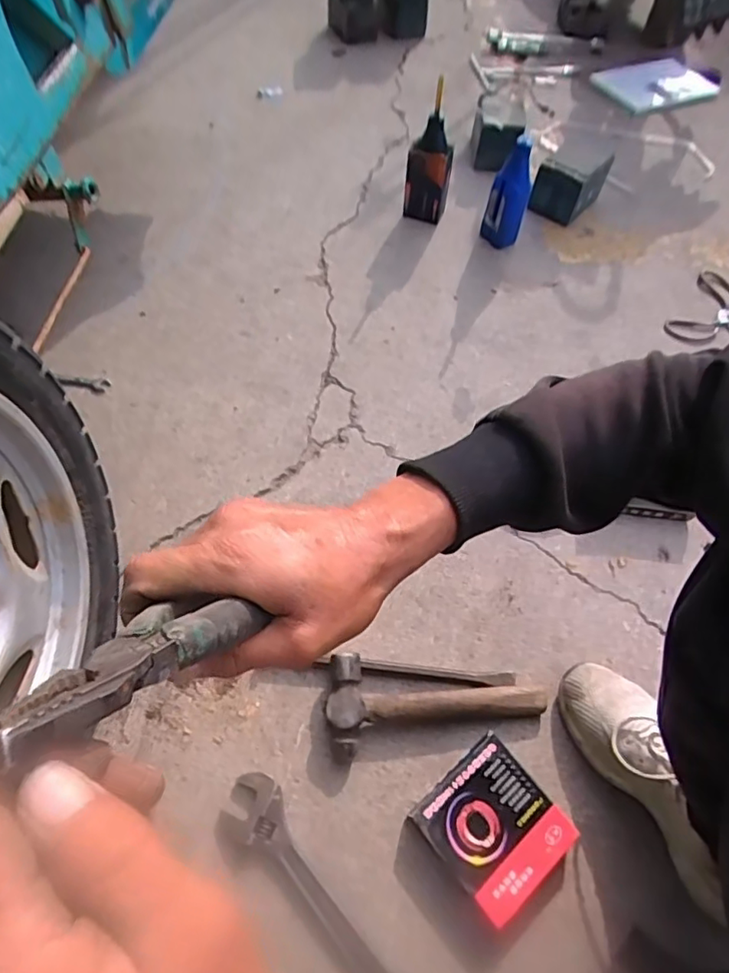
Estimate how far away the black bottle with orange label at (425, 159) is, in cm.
110.1
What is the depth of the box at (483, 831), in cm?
58.4
